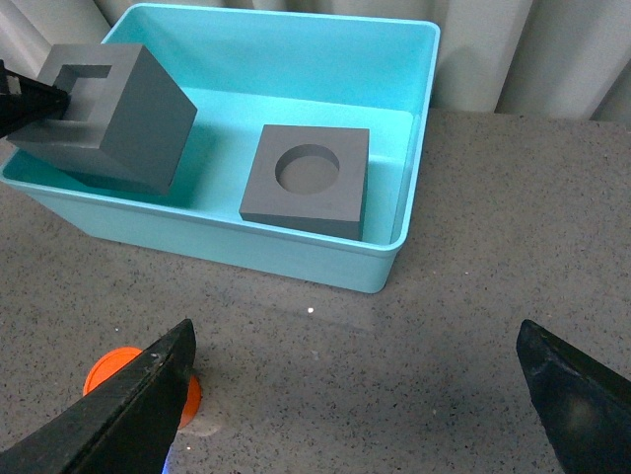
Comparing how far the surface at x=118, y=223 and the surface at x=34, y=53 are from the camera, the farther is the surface at x=34, y=53.
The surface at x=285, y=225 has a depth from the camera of 30 cm.
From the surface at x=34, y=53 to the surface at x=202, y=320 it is 43 cm.
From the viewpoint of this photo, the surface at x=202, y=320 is 34 cm away.
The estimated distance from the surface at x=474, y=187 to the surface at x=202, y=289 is 28 cm.
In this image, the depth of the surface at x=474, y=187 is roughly 38 cm.
